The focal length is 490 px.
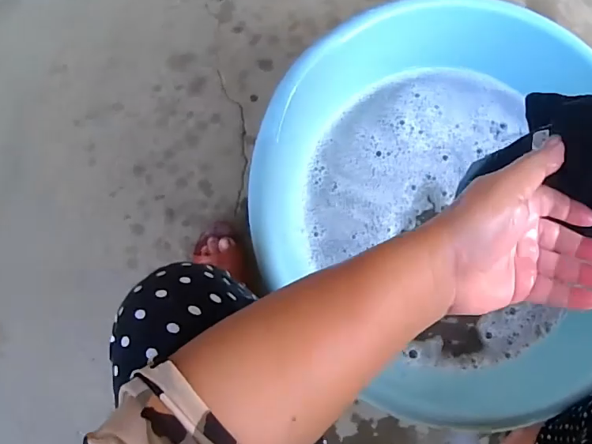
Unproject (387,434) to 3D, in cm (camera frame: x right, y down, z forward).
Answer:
(12.2, 31.8, 67.5)

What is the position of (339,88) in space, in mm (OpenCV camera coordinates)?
(49, -174, 629)

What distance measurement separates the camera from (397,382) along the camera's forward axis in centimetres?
61.4

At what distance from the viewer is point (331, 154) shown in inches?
27.08

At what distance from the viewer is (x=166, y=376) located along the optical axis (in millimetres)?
219

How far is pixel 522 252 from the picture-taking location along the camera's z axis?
281 mm

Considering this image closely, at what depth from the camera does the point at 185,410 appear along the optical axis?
20.6 cm

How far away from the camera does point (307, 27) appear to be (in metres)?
0.794

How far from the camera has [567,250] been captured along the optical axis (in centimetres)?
29.0

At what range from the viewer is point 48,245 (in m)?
0.702

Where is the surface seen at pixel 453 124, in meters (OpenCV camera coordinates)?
(0.233, -0.151, 0.707)

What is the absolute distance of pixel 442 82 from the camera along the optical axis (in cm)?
72.4
